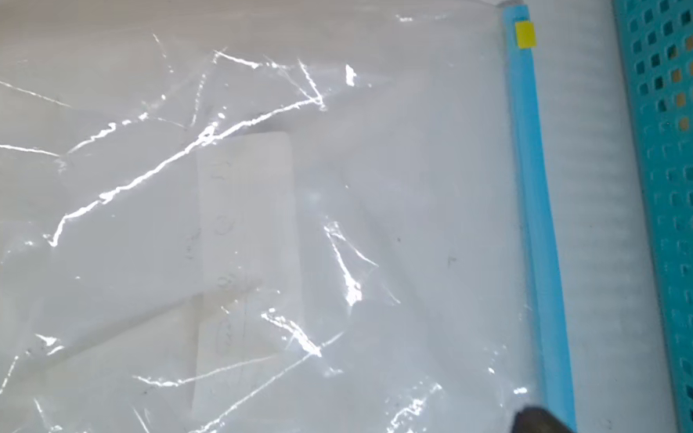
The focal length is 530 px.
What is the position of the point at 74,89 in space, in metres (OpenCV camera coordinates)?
(-0.145, -0.063, 0.253)

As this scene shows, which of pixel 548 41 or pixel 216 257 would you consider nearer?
pixel 216 257

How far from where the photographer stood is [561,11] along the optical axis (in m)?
0.309

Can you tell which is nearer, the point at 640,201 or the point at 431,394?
the point at 431,394

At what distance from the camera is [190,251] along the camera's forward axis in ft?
0.869

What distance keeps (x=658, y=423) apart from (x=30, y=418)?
1.038ft

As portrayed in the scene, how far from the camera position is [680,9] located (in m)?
0.256

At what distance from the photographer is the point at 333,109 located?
0.281 m

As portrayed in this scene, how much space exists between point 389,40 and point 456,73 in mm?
40

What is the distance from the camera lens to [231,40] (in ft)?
0.887

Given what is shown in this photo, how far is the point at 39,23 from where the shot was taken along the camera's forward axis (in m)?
0.249

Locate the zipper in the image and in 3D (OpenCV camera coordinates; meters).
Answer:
[534, 223], at (0.095, 0.001, 0.301)

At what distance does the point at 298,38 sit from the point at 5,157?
167mm

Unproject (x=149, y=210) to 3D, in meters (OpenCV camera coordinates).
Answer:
(-0.103, -0.003, 0.261)

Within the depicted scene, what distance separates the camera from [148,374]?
0.261 metres

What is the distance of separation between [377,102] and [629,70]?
137 millimetres

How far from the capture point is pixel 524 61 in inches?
11.78
